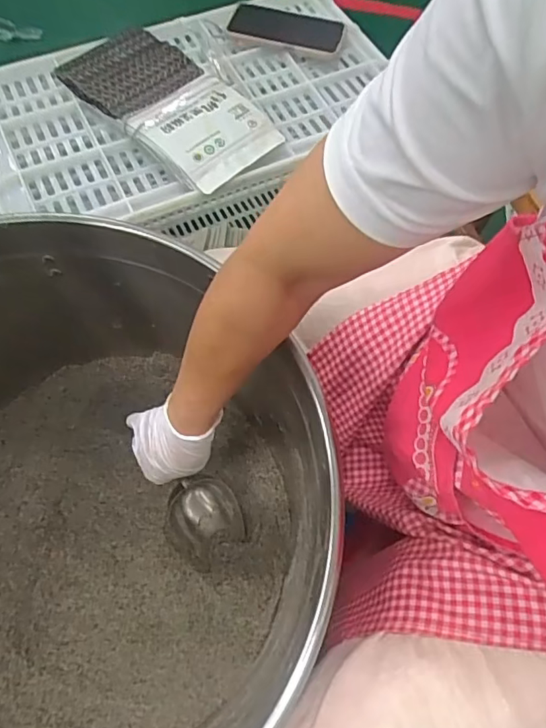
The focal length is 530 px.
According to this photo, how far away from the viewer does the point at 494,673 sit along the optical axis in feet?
1.245

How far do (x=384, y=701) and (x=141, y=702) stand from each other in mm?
359

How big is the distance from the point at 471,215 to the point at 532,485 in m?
0.137

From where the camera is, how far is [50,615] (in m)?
0.665

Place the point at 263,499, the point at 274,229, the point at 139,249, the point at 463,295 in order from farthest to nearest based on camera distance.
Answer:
1. the point at 263,499
2. the point at 139,249
3. the point at 463,295
4. the point at 274,229

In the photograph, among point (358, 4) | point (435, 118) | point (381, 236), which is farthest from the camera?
point (358, 4)

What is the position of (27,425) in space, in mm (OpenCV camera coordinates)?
(-356, 90, 763)

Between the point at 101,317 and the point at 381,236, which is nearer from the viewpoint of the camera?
the point at 381,236

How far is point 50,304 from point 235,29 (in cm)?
47.6

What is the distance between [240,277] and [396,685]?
315 millimetres

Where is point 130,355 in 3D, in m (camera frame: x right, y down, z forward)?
(-0.201, -0.011, 0.745)

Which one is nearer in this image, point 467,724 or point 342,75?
point 467,724

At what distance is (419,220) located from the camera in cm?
26.4

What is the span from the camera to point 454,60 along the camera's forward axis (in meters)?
0.202

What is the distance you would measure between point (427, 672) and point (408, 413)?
197 millimetres

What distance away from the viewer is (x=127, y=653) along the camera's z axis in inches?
26.11

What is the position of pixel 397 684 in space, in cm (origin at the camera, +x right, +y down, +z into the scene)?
(9.1, 23.4, 38.5)

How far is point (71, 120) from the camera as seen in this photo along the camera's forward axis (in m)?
0.684

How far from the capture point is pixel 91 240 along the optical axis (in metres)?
0.514

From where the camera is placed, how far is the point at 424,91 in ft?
0.716

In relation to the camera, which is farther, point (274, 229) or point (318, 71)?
point (318, 71)

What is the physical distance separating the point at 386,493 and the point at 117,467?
395 millimetres

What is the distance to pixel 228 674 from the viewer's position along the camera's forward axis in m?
0.612
